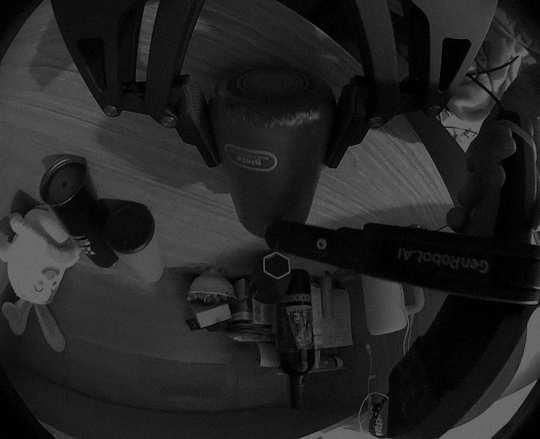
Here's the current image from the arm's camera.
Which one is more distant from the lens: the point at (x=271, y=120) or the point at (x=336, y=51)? I think the point at (x=336, y=51).
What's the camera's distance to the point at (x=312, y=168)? Somewhere near 3.8 inches.
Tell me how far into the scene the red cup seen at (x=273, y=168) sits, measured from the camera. 3.5 inches or so.
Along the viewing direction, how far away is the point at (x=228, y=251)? Around 13.2 inches.
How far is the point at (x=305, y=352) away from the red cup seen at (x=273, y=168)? Around 14.4 inches, point to point.
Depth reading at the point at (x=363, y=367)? 14.4 inches or so.
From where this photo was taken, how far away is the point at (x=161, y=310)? About 15.1 inches from the camera.
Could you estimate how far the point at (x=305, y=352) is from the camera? About 12.7 inches from the camera.
